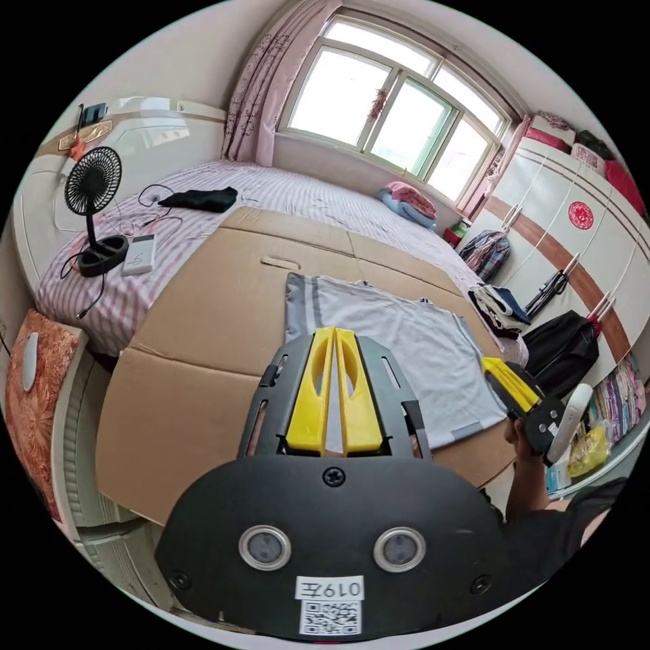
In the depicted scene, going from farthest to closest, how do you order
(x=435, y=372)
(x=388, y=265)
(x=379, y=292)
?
(x=388, y=265)
(x=379, y=292)
(x=435, y=372)

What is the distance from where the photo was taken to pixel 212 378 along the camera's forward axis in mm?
255

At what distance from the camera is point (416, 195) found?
1.602m

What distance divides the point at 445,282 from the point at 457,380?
2.182 ft

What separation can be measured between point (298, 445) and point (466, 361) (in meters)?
0.591

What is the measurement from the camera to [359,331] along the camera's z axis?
0.411 m

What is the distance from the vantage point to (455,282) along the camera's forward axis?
991mm

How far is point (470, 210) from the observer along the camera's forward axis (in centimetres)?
207.7

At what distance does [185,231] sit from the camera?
0.477m

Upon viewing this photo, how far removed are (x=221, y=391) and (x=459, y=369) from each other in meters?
0.555

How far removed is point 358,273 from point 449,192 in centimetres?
313.1

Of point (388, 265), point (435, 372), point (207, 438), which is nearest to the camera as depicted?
point (207, 438)

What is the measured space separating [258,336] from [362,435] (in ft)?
0.987

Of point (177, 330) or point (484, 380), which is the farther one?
point (484, 380)

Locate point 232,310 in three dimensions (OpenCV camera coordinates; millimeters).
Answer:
(-187, -36, 349)

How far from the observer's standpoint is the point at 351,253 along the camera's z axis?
0.675 metres

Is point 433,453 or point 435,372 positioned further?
point 435,372

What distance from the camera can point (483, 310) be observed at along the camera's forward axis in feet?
2.752

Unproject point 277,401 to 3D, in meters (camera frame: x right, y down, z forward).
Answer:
(-0.021, 0.030, 0.075)

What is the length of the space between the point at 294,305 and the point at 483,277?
232.8 centimetres

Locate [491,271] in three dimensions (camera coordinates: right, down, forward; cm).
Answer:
(185.5, -64.2, 162.3)

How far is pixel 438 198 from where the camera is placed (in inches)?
78.33

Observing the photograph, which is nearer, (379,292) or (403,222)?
(379,292)
